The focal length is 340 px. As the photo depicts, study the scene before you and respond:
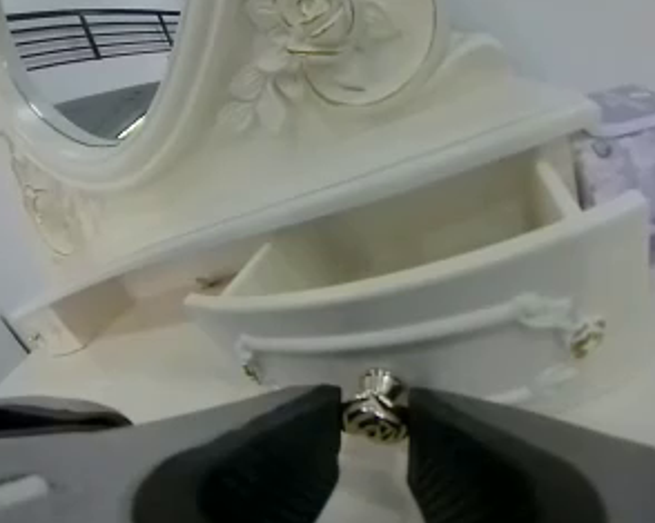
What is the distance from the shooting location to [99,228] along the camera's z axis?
43.9 centimetres

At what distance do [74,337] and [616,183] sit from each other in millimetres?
580

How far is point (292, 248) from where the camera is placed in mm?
188

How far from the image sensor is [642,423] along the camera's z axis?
86 millimetres

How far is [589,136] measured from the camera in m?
0.132

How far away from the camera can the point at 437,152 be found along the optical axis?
0.403ft

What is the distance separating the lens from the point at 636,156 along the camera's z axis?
0.365 feet

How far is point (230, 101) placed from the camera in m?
0.278

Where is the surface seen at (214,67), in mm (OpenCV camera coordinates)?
(-100, -162, 256)

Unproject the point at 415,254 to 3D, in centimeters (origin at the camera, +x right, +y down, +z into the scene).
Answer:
(4.6, -0.3, 17.1)

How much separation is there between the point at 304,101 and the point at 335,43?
0.058 m

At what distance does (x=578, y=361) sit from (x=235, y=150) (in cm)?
30.8

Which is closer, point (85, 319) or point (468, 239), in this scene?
point (468, 239)

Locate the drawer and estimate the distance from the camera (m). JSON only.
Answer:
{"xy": [442, 299], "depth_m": 0.100}

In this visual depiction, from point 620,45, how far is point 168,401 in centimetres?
45.9

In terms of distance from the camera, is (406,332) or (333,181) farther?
(333,181)

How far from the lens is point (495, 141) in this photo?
11.3 cm

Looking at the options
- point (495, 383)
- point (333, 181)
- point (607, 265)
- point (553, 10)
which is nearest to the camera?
point (607, 265)
